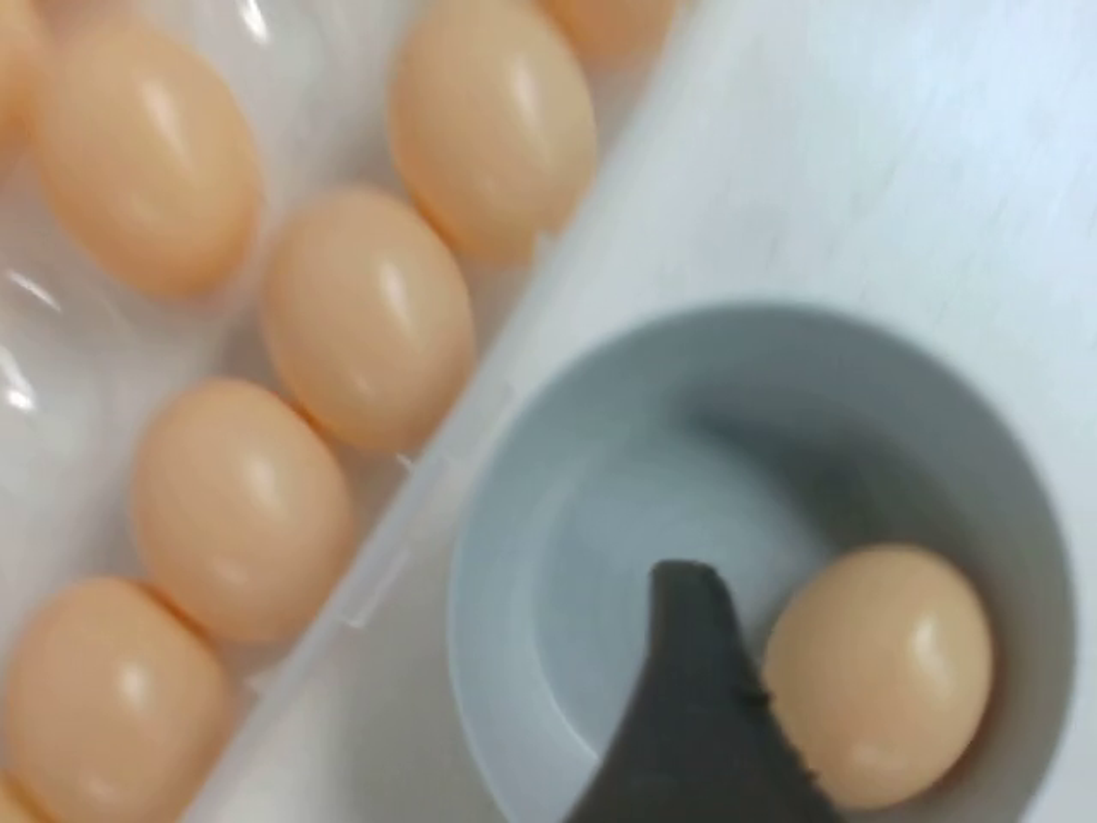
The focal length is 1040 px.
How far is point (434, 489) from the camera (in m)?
0.255
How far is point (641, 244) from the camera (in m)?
0.265
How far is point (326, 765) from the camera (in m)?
0.250
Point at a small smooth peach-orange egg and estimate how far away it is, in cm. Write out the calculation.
Pixel: (146, 158)
Opposite edges: (71, 234), (223, 83)
Apparent size = sqrt((223 - 71)^2 + (234 - 83)^2) = 214 px
True size: about 4.6 cm
Depth = focal length * true size / apparent size = 1040 * 4.6 / 214 = 22.4 cm
